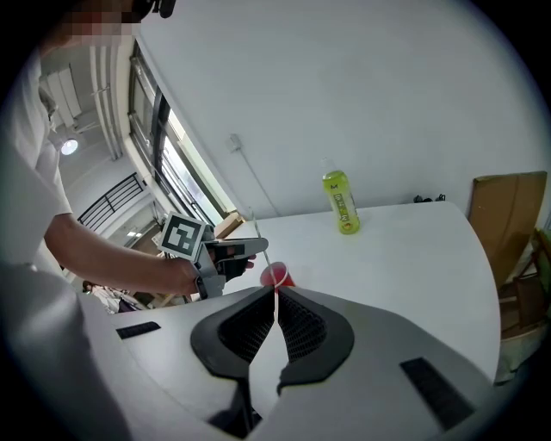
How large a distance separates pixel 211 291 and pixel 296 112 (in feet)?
2.109

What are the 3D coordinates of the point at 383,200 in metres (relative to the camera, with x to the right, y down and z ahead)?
(0.463, -0.093, 0.473)

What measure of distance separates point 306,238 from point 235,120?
0.695 metres

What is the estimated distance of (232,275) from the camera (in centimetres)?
26.7

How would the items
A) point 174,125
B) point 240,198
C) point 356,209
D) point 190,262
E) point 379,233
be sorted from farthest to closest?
1. point 174,125
2. point 240,198
3. point 356,209
4. point 379,233
5. point 190,262

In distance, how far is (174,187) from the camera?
227.9 centimetres

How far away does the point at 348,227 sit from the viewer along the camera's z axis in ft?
1.106

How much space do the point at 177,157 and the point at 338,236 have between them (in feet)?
7.757

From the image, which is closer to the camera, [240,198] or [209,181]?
[240,198]

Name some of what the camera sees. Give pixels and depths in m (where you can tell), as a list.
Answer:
- red cup (276, 276): 0.299 m
- straw (267, 259)

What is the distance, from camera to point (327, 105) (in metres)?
0.365

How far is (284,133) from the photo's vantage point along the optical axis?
51.7 centimetres

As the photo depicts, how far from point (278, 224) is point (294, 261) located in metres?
0.304

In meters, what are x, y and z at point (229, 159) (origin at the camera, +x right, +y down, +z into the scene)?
(-0.315, -0.405, 0.776)

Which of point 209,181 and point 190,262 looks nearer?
point 190,262

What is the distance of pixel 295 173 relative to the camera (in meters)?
0.622

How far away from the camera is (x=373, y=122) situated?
326 millimetres

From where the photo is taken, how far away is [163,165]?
2040 mm
